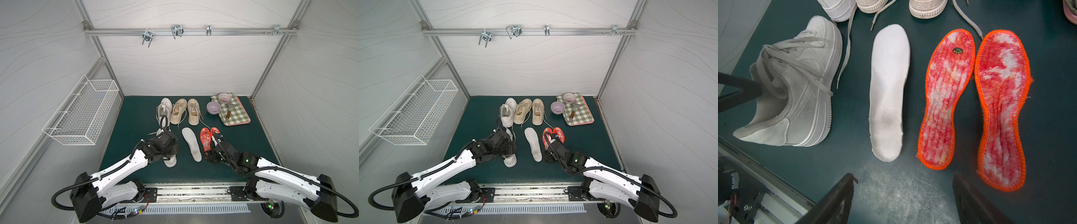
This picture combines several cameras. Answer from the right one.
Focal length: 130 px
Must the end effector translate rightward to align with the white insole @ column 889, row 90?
No.
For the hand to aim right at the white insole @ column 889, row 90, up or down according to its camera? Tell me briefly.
Move the hand up.
